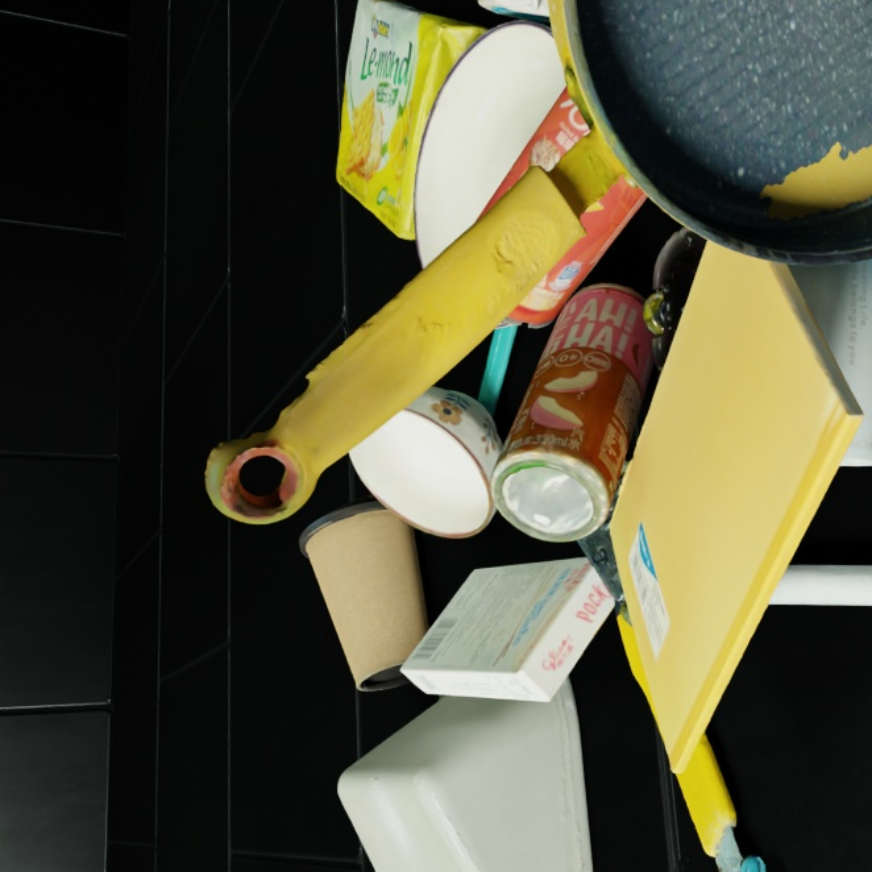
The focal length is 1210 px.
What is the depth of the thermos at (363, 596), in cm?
93.1
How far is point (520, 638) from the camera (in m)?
0.699
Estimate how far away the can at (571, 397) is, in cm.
60.8
